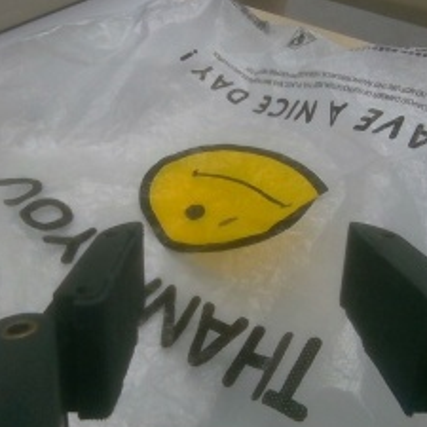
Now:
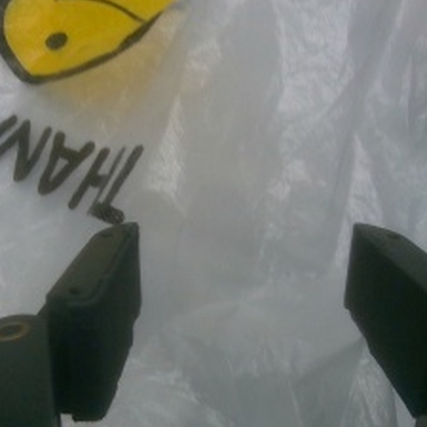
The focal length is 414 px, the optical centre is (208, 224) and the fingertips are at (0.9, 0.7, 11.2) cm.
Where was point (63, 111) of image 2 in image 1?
[212, 282]
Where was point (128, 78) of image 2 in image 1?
[280, 261]
